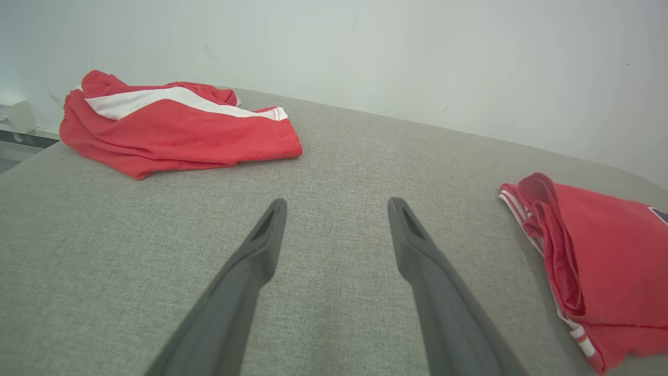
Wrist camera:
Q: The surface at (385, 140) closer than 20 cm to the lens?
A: No
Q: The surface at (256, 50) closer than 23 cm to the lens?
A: No
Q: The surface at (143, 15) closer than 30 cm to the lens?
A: No
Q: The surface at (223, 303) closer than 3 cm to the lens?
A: No
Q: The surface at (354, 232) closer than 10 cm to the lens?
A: No
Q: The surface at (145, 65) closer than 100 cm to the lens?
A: Yes
